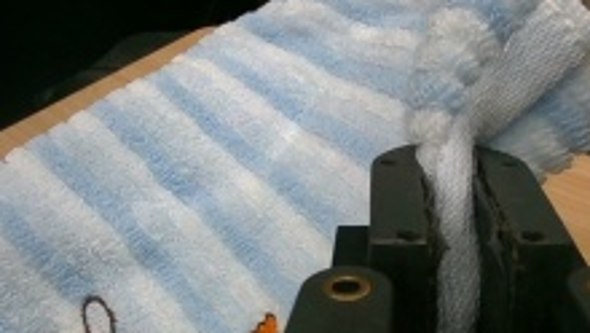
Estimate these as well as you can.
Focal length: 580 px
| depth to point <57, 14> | 1.575 meters |
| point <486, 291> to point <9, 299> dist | 0.105 meters |
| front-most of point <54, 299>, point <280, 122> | point <54, 299> |
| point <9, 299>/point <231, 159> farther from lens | point <231, 159> |
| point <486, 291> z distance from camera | 0.085 meters |
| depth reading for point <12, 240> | 0.147 meters |
